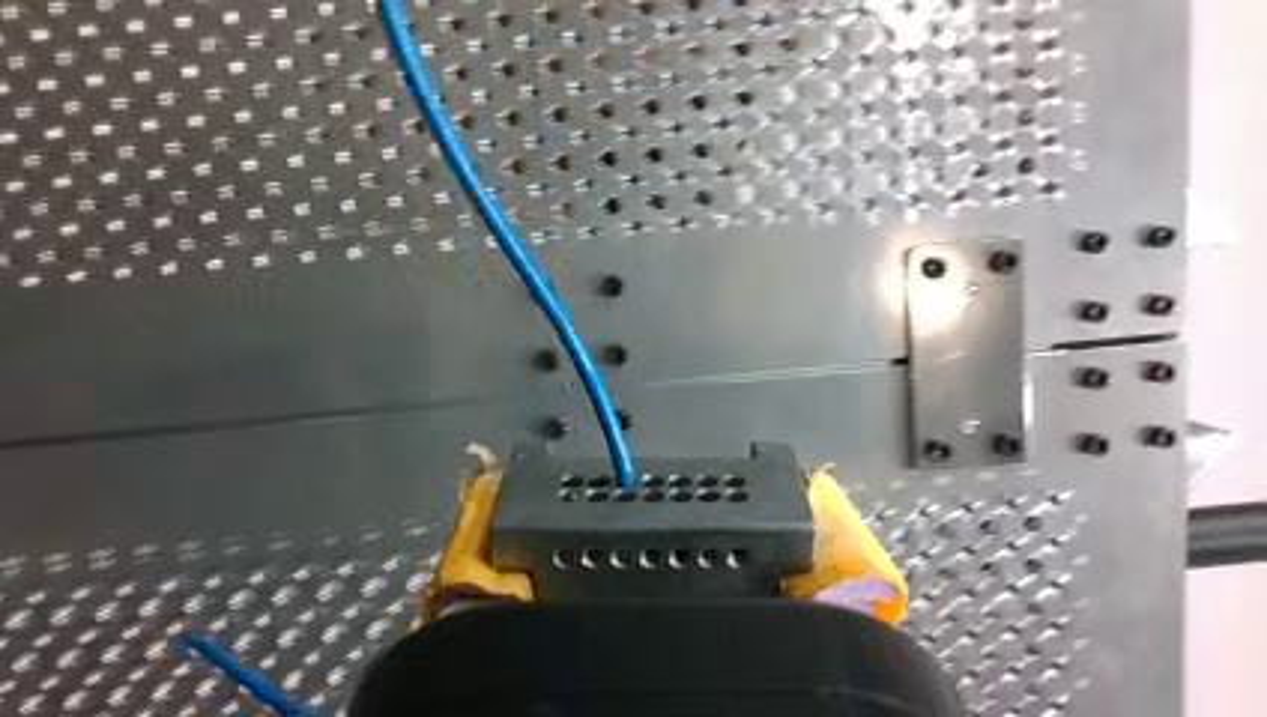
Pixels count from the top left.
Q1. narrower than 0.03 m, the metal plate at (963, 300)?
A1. Nope

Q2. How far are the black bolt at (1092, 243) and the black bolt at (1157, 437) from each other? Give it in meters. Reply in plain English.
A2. Somewhere around 0.093 m.

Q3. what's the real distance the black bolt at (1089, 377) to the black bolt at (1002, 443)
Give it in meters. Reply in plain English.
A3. Somewhere around 0.050 m.

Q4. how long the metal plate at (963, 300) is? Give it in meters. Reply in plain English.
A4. I make the metal plate at (963, 300) about 0.099 m.

